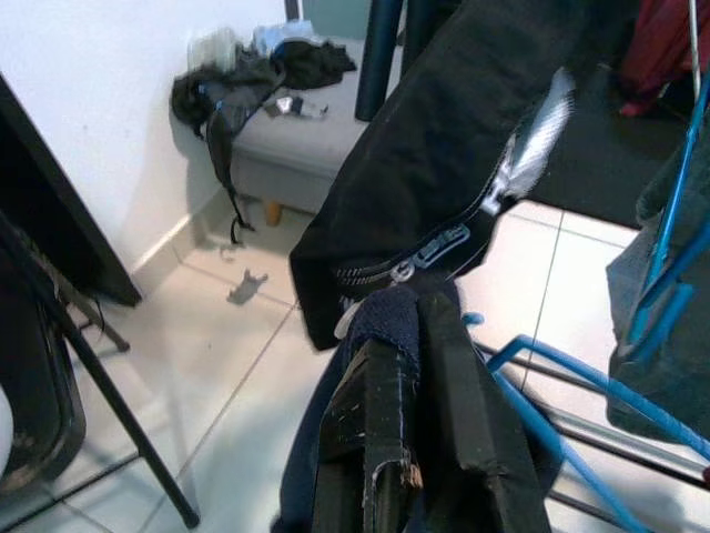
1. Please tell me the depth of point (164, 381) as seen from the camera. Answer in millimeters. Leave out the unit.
908
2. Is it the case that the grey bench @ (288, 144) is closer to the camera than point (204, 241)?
yes
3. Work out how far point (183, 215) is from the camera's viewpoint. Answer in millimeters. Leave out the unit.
1063
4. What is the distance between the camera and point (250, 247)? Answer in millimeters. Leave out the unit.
1110
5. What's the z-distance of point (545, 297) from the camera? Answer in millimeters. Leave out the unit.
991
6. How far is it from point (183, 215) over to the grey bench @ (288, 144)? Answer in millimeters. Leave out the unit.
359
